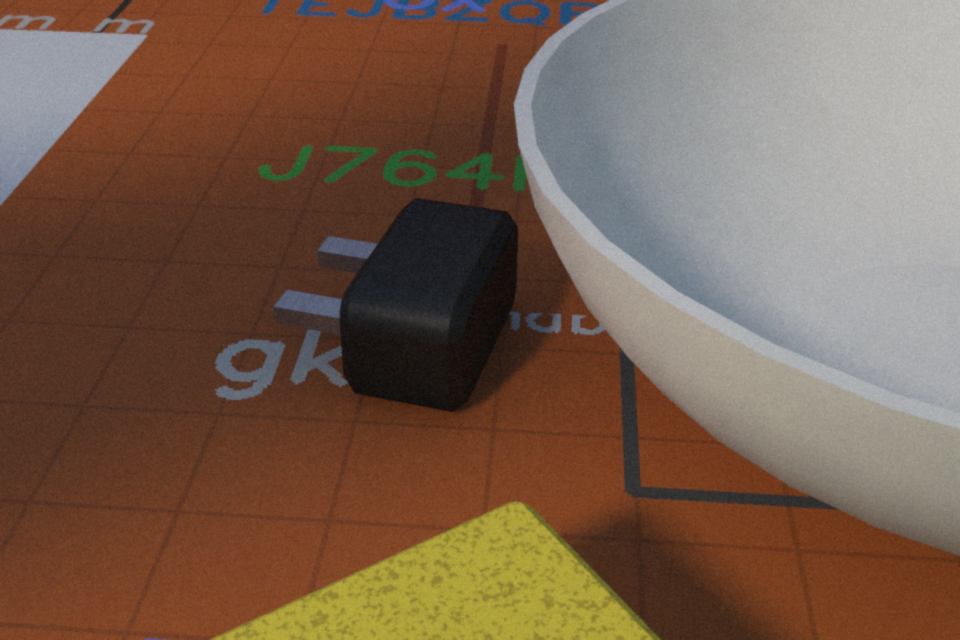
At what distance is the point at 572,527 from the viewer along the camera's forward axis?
0.644 feet

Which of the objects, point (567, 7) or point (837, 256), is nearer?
point (837, 256)

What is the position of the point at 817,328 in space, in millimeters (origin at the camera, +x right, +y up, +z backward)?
(71, -2, -239)

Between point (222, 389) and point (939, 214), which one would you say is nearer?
point (222, 389)

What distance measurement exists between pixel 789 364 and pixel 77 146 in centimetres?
23.4

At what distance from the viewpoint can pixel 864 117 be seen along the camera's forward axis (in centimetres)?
27.8

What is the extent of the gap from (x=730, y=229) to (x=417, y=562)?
0.14 metres

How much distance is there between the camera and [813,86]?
0.907 feet

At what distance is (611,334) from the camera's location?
182 millimetres

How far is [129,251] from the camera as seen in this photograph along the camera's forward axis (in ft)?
0.88

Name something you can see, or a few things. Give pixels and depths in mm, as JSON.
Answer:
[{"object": "charger", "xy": [417, 302], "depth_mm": 208}]

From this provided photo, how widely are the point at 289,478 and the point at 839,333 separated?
4.58 inches

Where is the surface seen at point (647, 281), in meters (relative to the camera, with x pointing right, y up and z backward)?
(0.023, 0.005, -0.155)

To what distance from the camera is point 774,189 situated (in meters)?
0.27

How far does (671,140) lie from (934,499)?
0.433ft

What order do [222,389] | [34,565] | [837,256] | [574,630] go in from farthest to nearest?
[837,256]
[222,389]
[34,565]
[574,630]

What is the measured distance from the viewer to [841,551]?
0.19 metres

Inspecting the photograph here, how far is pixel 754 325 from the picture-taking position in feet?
0.78
